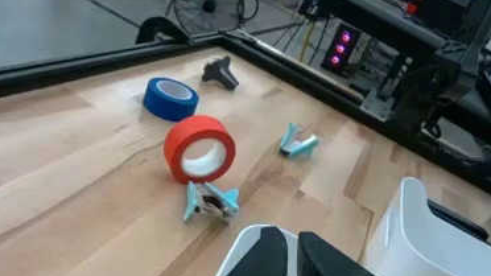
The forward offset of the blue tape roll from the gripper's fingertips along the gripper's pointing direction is 37.7 cm.
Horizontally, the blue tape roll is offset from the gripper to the left.
